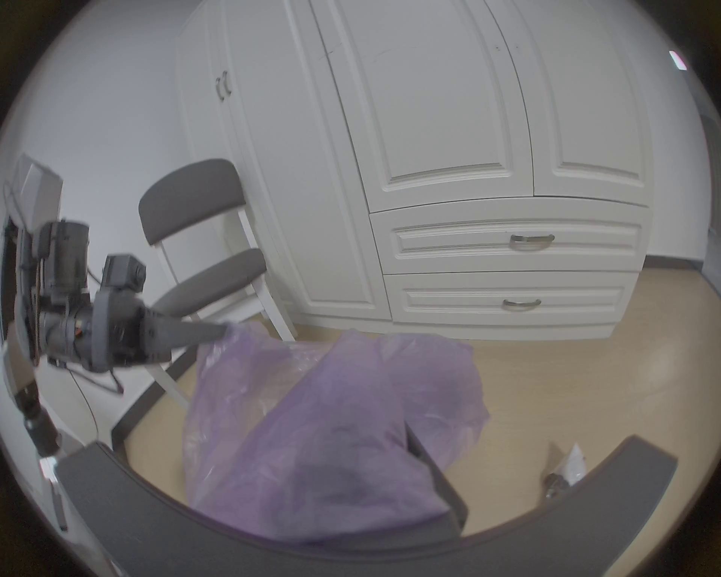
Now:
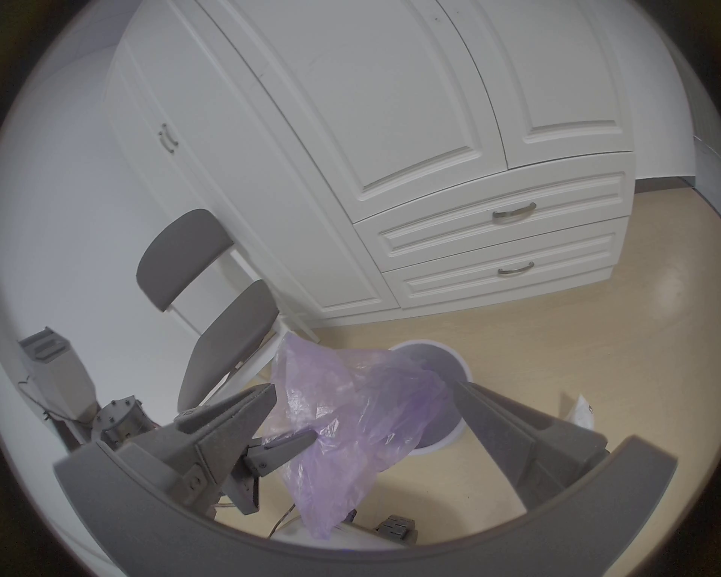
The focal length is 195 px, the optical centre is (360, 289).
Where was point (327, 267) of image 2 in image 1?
[329, 255]
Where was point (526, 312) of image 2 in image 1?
[521, 354]
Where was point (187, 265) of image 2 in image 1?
[192, 208]
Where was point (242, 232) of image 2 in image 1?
[257, 196]
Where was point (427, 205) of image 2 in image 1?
[449, 211]
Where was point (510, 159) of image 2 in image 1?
[537, 186]
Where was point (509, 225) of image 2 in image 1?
[524, 253]
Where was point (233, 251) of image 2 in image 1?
[241, 212]
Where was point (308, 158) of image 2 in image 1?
[347, 137]
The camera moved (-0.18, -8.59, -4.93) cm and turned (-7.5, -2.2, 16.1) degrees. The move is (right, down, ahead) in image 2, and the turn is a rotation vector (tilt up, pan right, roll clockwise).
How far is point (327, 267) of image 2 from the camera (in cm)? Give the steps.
Same point in image 1: (329, 255)
Lens distortion: small
Without the rotation = (329, 255) rotated by (7.5, 2.2, -16.1) degrees = (324, 238)
Disparity in y = 238 - 267 = -29 px
Pixels from centre = 238 - 289 = -51 px
Depth = (focal length × move down - pixels from centre × move ahead) / disparity = (195 × (-8.59) - (-51) × (-4.93)) / (-29) = (-1675.05 - 251.43) / (-29) = -1926.48 / (-29) = 66.4 cm
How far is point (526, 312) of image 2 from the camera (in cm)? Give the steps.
Same point in image 1: (521, 354)
Lens distortion: too large to triangulate
Estimated depth ≈ 52.0 cm
